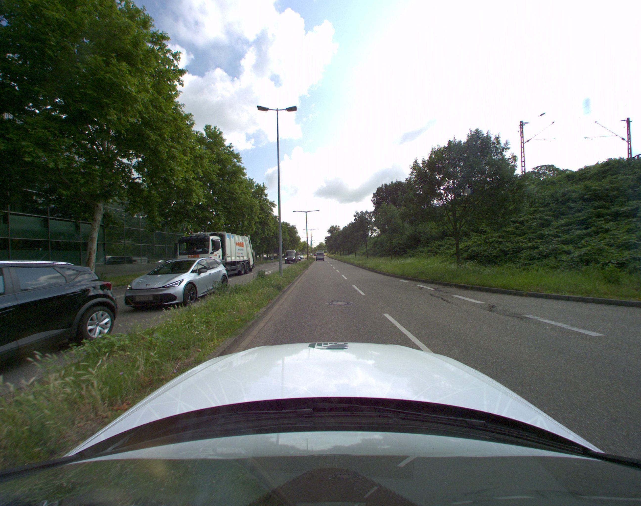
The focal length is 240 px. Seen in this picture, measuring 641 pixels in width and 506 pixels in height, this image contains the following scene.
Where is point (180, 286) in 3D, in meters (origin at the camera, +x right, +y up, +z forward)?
(-5.03, -1.21, 8.34)

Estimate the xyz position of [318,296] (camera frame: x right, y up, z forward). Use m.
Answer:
(-0.24, -1.66, 8.94)

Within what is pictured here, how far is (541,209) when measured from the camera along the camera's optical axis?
17558 millimetres

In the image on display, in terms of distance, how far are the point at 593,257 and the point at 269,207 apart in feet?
139

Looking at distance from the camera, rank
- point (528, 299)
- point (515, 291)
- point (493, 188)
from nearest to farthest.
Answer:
1. point (528, 299)
2. point (515, 291)
3. point (493, 188)

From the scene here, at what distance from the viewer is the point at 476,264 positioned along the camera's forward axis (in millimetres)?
16014

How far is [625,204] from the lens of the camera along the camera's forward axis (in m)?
13.7

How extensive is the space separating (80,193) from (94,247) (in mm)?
19382

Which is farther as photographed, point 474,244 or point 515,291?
point 474,244

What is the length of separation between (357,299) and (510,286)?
20.5ft

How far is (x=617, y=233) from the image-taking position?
12.0m

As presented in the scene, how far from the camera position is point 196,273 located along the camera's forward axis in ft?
29.0

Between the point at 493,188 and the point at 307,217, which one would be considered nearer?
the point at 493,188

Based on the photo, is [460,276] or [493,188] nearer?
[460,276]

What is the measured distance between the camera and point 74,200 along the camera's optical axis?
62.7 feet

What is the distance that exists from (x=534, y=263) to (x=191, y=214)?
2918 centimetres

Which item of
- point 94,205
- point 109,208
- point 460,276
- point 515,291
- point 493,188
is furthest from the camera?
point 94,205

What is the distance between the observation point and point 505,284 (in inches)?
381

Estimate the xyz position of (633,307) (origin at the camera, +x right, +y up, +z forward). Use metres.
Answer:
(8.12, -1.47, 6.30)

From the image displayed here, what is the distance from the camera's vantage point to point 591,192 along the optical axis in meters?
15.4

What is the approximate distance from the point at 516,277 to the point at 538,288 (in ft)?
8.02

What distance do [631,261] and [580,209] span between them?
9.07 m

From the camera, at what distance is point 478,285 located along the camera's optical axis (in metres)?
10.4
